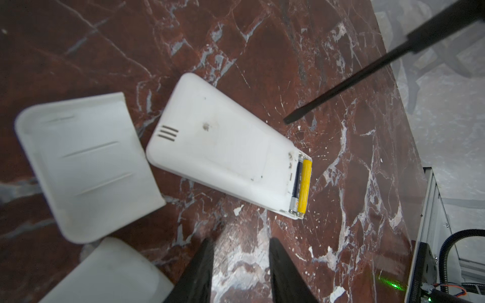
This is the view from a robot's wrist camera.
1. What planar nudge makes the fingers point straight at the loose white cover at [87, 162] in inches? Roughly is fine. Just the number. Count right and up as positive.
[-3, 2]
